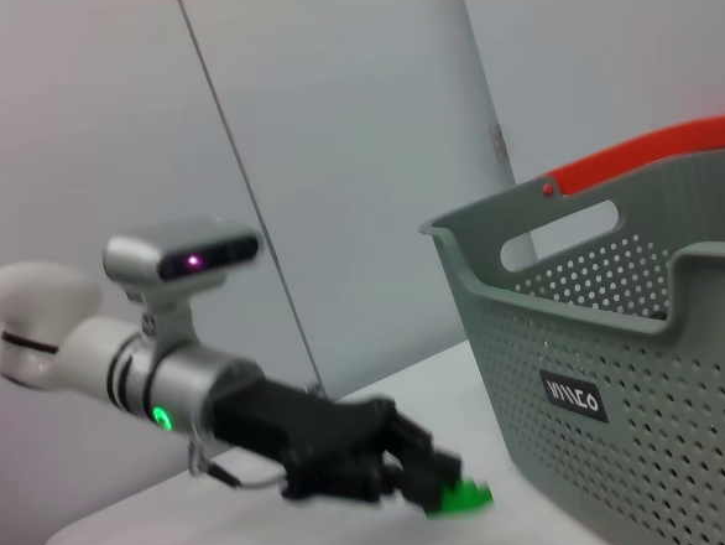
Q: How far back from the lens is the bin at pixel (647,385)?
(a) 47 cm (b) 66 cm (c) 34 cm
A: c
Q: Assess if the point at (707,538) is at a larger distance from the camera than the point at (667,128).
(a) No (b) Yes
A: a
Q: What distance separates the point at (24,335) from the camera?
(a) 29 cm (b) 52 cm (c) 94 cm (d) 16 cm
A: b
Q: How big is the depth gap between the point at (397,322) and the point at (682,310)?
(a) 35 cm (b) 62 cm
A: b
Q: What's the length of the vector from the bin at pixel (647,385) to the point at (24,335)?
(a) 84 cm (b) 40 cm
A: b
Q: Which has the lower depth value, the point at (58,185) or the point at (714,529)?
(a) the point at (58,185) (b) the point at (714,529)
A: b
